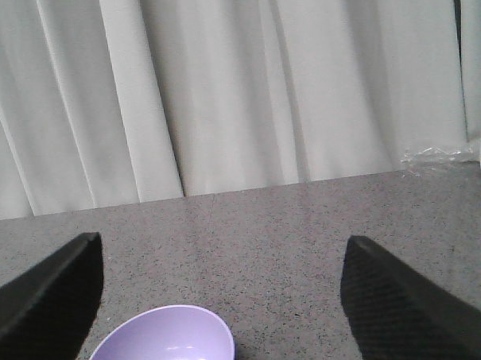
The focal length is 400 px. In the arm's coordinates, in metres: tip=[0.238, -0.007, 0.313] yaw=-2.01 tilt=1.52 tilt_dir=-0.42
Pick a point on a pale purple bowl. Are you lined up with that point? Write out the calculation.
Pale purple bowl: at (180, 335)
Going straight down, the gripper lands: below the image
Gap right in the image ~ -0.086 m
Gap up in the image ~ 0.198 m
Image right, in the arm's axes = (cos(yaw), sin(yaw)) = (cos(-2.01), sin(-2.01)) = (-0.425, -0.905)
Image up, in the arm's axes = (-sin(yaw), cos(yaw)) = (0.905, -0.425)
Move = gap right * image right + gap up * image up = -0.086 * (-0.425, -0.905) + 0.198 * (0.905, -0.425) = (0.216, -0.006) m
Goal = tip + move = (0.238, -0.007) + (0.216, -0.006) = (0.454, -0.013) m
Distance to move = sqrt(0.216**2 + (-0.006)**2) = 0.216 m
Lined up (within 0.02 m)? 0.216 >= 0.02, so no
